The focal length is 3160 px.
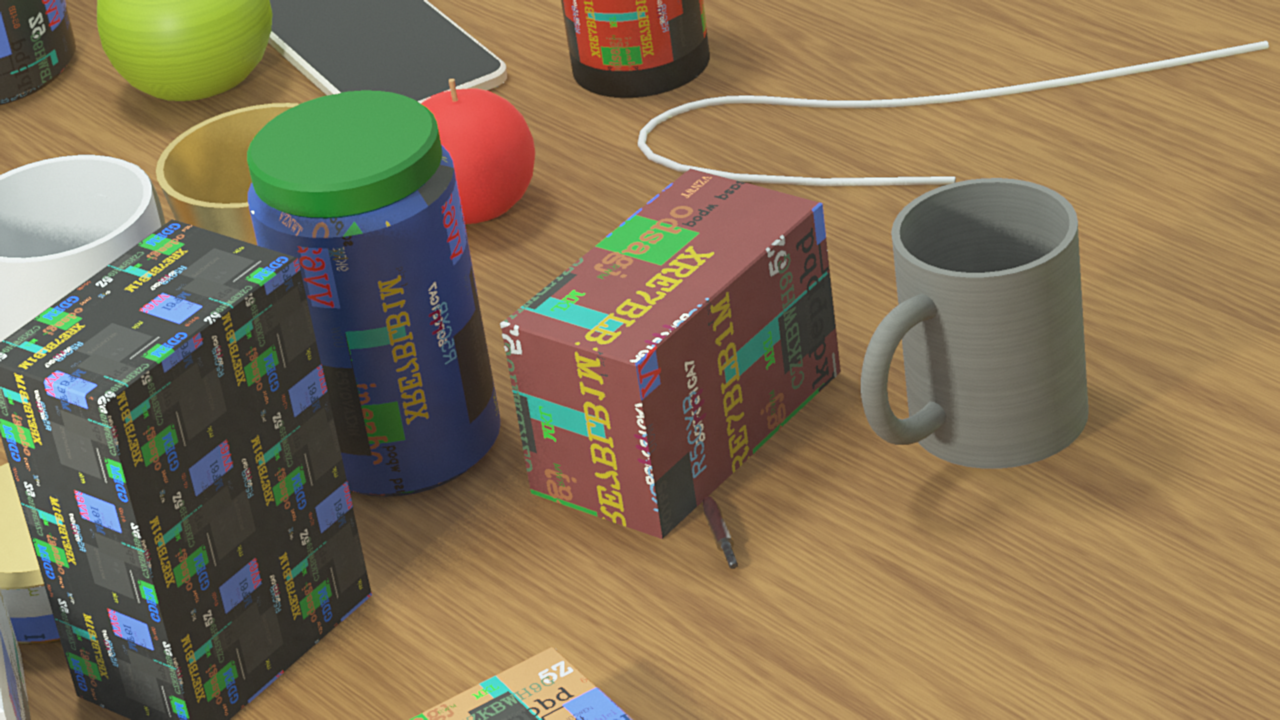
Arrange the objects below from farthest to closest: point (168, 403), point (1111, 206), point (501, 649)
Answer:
point (1111, 206) > point (501, 649) > point (168, 403)

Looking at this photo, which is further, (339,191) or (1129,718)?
(339,191)

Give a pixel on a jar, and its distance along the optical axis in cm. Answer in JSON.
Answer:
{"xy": [381, 283], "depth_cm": 118.8}

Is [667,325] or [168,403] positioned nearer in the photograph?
[168,403]

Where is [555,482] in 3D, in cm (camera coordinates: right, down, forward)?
(-3.3, 4.7, 122.4)

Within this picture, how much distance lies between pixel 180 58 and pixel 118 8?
38 millimetres

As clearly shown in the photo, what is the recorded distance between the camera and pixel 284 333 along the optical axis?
3.664 feet

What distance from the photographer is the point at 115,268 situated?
1.121 m

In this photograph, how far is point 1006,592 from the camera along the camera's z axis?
1152mm

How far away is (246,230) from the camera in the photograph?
1.300 m

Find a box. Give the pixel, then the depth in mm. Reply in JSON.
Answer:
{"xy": [182, 475], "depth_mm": 1091}

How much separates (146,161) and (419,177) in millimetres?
353

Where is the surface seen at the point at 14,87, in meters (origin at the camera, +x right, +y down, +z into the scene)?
(-0.308, -0.134, 1.556)

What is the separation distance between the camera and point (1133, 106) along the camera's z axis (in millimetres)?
1426

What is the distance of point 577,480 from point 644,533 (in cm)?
3.3

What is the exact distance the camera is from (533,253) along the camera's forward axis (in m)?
1.387

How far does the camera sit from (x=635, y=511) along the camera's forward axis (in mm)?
1204

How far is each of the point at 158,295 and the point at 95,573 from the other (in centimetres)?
10.1

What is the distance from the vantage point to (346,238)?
117.5cm
